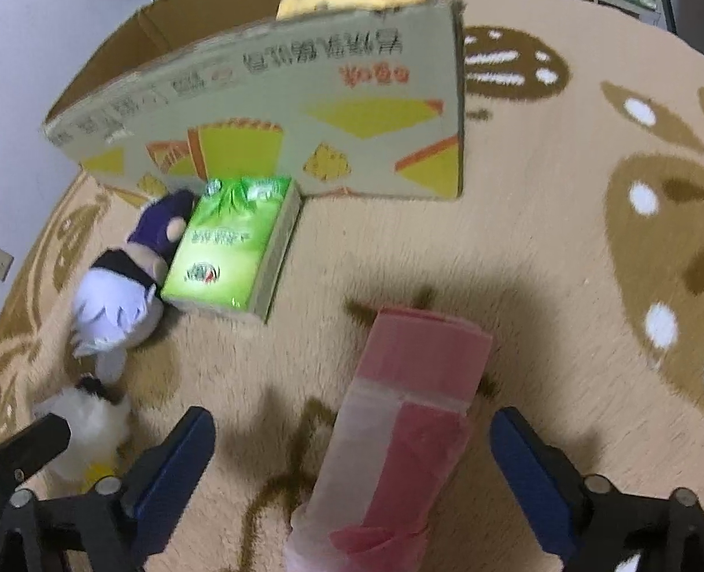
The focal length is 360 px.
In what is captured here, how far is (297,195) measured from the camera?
18.8 centimetres

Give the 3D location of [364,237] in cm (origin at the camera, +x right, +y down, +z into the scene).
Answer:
(0.6, -2.5, 18.0)

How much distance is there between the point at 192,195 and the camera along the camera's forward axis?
0.21 metres

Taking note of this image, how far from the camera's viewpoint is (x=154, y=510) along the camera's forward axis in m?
0.06

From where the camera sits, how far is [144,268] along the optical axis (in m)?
0.17

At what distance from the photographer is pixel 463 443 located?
12.0 centimetres

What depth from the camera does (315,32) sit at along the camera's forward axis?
94 mm

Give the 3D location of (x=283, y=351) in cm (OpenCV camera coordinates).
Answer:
(-3.3, 3.1, 16.6)

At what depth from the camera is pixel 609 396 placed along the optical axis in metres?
0.12

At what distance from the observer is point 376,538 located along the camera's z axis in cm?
10.4

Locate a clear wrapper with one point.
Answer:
(394, 460)

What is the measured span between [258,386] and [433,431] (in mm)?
86

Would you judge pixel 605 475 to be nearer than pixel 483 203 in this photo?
Yes

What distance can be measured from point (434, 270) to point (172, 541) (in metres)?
0.20

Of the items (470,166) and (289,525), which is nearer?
(289,525)

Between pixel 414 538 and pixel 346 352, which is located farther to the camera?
pixel 346 352

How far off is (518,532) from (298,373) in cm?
12.2

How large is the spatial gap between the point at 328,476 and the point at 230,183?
152 millimetres
